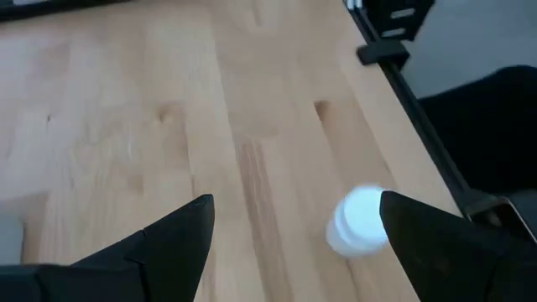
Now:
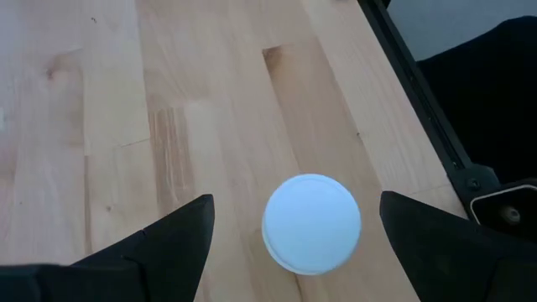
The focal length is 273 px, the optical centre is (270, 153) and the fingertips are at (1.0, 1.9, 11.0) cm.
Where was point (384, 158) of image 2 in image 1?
[405, 181]
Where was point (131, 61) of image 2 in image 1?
[219, 108]
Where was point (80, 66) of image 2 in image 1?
[182, 111]
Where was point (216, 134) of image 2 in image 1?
[285, 162]
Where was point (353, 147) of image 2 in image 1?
[382, 172]
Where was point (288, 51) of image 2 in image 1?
[333, 103]
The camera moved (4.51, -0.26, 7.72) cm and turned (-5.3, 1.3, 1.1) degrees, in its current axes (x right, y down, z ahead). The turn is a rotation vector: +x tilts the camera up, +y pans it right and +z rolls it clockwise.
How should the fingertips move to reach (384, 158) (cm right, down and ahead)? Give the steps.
Match in image 1: (405, 181)
Lens distortion: small, but there's too little parallax to triangulate reliably
Depth ≈ 17.6 cm
Right of the camera = (x - centre x) · depth / focal length = (384 - 270) · 17.6 / 273 = 7.3 cm
Down from the camera = (y - centre y) · depth / focal length = (158 - 153) · 17.6 / 273 = 0.3 cm
Offset = (right, down, depth) - fingertips = (7.3, 0.3, 17.6) - (1.0, 1.9, 11.0) = (6.3, -1.6, 6.6) cm
Would closing now pinch that exact spot? no
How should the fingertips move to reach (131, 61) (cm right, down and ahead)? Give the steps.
Match in image 1: (219, 108)
Lens distortion: small
Without the rotation = (219, 108) rotated by (5.3, -1.3, -1.1) degrees = (210, 82)
Disparity in x = 210 - 131 = 79 px
Pixels from centre = 210 - 270 = -60 px
Depth = (focal length · move right - pixels from centre · move ahead) / disparity = (273 · 4.51 - (-60) · 7.72) / 79 = (1231.23 - (-463.2)) / 79 = 1694.43 / 79 = 21.4 cm
Right of the camera ≈ -11.1 cm
Down from the camera ≈ -7.3 cm
Offset = (right, down, depth) - fingertips = (-11.1, -7.3, 21.4) - (1.0, 1.9, 11.0) = (-12.1, -9.2, 10.4) cm
Would closing now pinch that exact spot? no
